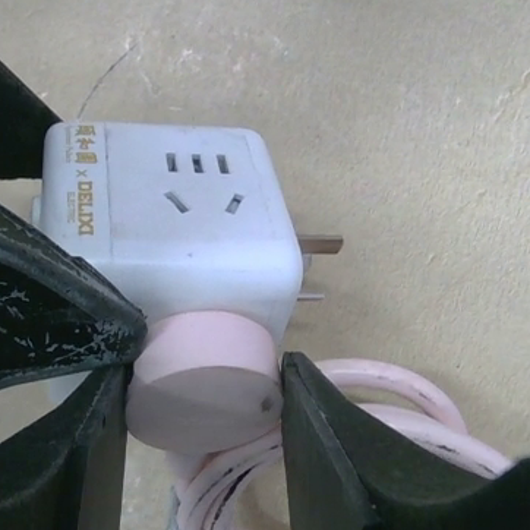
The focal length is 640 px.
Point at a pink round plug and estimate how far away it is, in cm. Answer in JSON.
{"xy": [204, 403], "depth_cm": 13.5}
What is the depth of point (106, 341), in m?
0.127
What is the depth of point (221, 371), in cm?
13.0
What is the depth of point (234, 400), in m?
0.135
